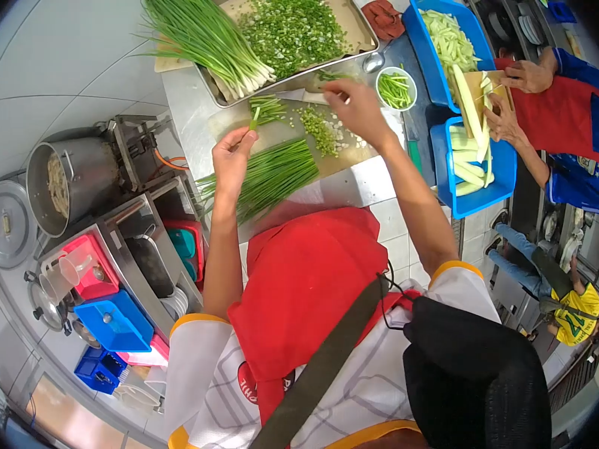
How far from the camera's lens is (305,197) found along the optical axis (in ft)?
1.67

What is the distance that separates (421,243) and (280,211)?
1.001 ft

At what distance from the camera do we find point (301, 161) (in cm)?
46.0

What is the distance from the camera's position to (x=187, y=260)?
1.08 meters

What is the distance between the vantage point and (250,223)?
1.722 ft

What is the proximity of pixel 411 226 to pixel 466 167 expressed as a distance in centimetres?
33.5

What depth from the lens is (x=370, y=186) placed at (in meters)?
0.52

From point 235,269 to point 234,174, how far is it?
167 millimetres

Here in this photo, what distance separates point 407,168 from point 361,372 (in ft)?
0.94

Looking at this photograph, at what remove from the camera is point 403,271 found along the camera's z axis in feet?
5.08

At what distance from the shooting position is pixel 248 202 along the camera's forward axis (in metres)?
0.49

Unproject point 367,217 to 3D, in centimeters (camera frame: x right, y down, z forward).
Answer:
(17.3, -1.7, 56.5)

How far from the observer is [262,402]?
161 mm

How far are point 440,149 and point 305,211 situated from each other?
0.36 meters

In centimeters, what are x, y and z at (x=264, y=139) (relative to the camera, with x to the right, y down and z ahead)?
(-7.2, -17.7, 45.2)

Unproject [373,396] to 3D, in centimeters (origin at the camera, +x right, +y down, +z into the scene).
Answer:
(6.1, 13.6, 13.9)

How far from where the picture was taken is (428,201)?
0.33 meters
